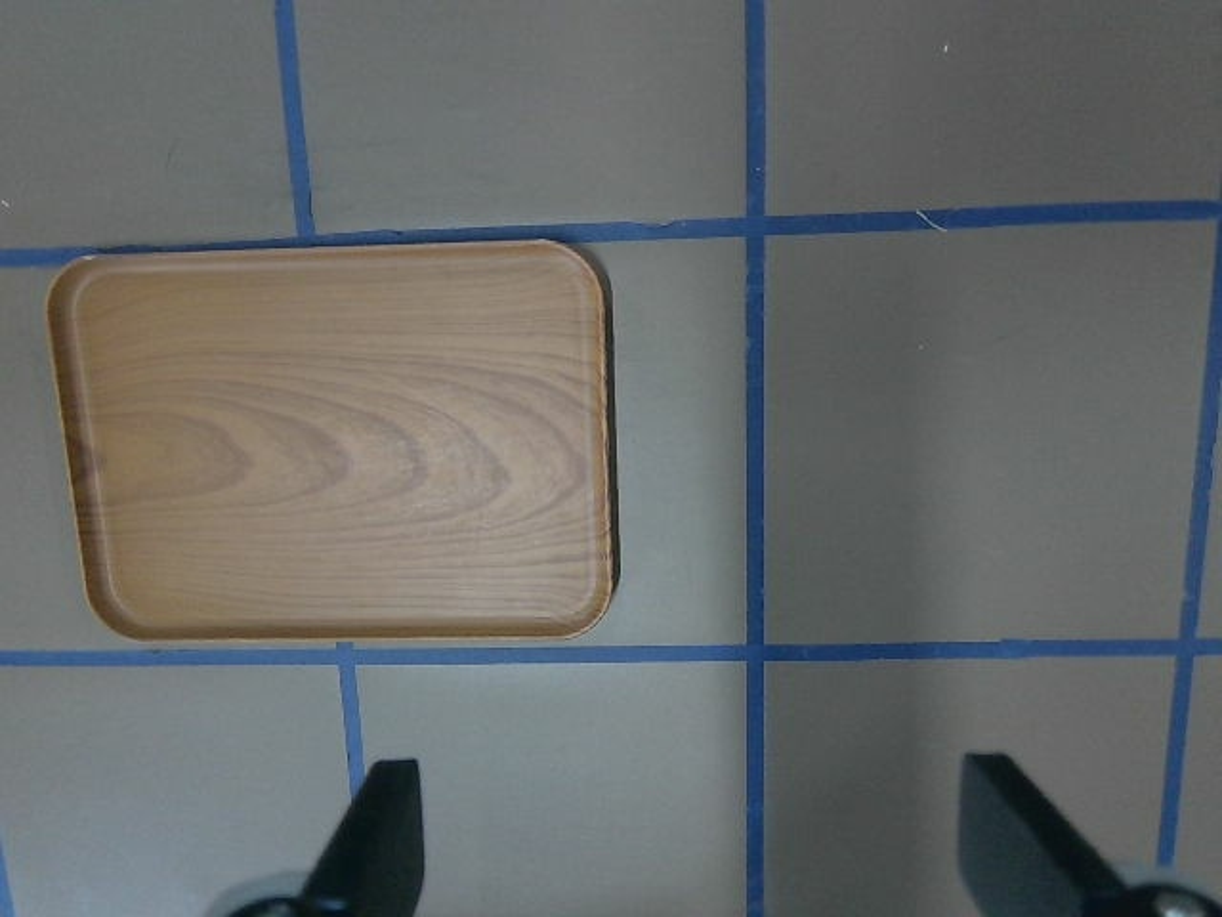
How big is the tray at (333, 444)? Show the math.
Physical span ≈ 31.2 cm
Edge pixels: (68, 454), (608, 436)
Span in the image = √((608 − 68)² + (454 − 436)²) = 540 px
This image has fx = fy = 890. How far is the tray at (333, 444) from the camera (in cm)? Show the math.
Depth = focal length × physical span ÷ span in the image = 890 × 31.2 ÷ 540 = 51.4 cm
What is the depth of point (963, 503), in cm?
49.2
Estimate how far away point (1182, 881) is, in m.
0.525
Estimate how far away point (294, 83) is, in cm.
46.7
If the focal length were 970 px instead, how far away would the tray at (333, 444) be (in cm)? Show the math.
Depth = focal length × physical span ÷ span in the image = 970 × 31.2 ÷ 540 = 56.0 cm
